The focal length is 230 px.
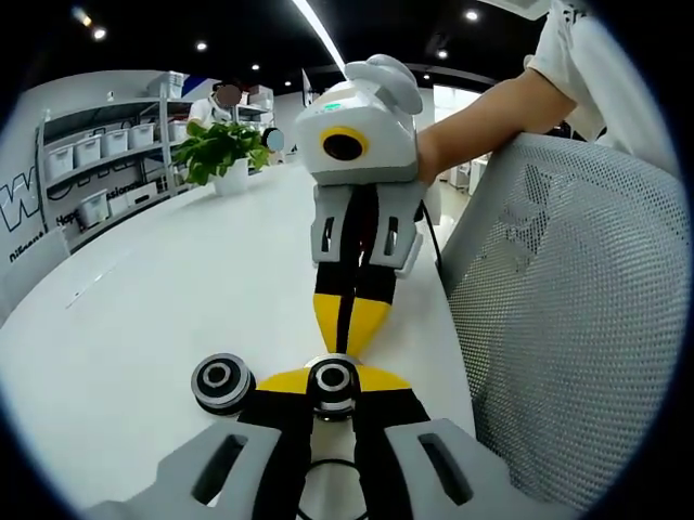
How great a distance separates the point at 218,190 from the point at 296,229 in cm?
54.7

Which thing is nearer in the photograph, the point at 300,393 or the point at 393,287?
the point at 300,393

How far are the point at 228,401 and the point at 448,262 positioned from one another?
259 mm

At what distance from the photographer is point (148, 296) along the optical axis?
8.71 inches

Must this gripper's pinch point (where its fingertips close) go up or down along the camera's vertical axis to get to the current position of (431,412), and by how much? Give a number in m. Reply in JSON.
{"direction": "down", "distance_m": 0.032}

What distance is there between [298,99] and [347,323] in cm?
595.4

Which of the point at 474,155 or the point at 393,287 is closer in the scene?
the point at 393,287

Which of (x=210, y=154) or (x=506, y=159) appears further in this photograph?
(x=210, y=154)

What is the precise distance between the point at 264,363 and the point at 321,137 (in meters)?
0.156

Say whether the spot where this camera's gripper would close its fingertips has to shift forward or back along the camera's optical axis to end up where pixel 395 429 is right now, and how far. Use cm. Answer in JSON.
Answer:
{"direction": "back", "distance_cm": 5.9}

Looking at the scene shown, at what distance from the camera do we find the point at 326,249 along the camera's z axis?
164 millimetres

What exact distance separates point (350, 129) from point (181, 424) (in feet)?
0.701

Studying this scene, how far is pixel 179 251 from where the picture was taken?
337mm

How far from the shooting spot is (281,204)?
54.2 cm

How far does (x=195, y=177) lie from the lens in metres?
0.647

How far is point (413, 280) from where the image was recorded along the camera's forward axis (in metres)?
0.237

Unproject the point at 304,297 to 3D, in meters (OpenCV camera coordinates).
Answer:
(-0.038, 0.032, 0.220)

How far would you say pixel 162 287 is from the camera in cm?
23.9

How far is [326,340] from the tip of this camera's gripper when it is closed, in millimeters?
36

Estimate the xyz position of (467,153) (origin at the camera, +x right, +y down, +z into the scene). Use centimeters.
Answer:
(14.1, -12.6, 21.1)

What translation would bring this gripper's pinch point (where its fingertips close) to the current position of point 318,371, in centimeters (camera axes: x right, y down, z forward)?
(-1.8, 0.3, 0.5)

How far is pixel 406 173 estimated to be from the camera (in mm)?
137

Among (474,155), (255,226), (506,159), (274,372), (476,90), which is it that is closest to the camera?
(274,372)

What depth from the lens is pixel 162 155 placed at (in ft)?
5.978

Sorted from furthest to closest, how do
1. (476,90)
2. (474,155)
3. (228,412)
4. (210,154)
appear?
1. (476,90)
2. (210,154)
3. (474,155)
4. (228,412)

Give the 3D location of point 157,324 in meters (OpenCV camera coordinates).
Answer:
(-0.198, 0.064, 0.179)

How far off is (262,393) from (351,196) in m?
0.139
